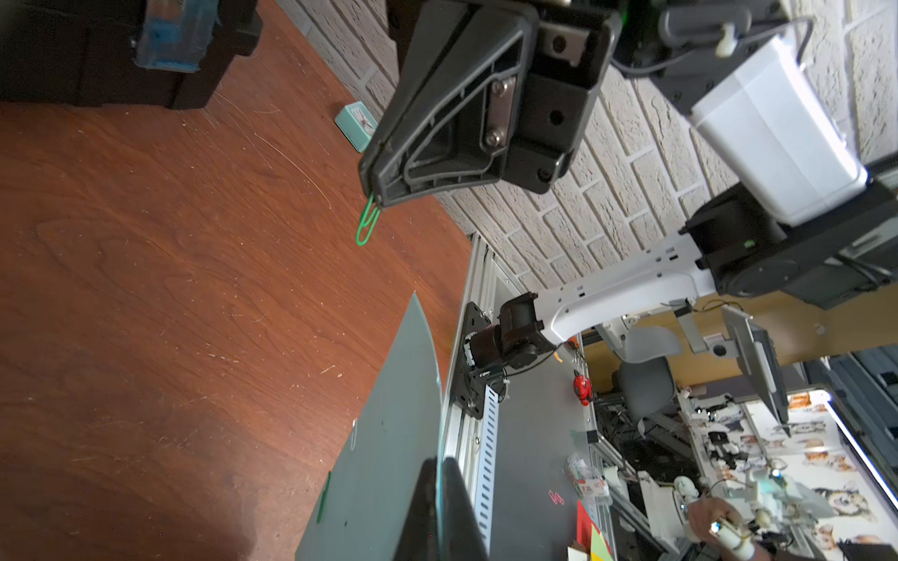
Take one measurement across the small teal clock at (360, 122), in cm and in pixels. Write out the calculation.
Real span ~ 6.1 cm
Opposite edges: (344, 136), (372, 114)
Span in pixels = sqrt((372 - 344)**2 + (136 - 114)**2) = 36 px
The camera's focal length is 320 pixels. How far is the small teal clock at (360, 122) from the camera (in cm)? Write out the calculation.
Distance from the camera = focal length * real span / span in pixels = 320 * 6.1 / 36 = 54.2 cm
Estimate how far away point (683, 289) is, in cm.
34.4
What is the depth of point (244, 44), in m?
0.28
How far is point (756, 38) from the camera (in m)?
0.19
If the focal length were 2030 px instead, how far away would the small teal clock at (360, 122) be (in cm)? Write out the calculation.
Distance from the camera = focal length * real span / span in pixels = 2030 * 6.1 / 36 = 344.0 cm
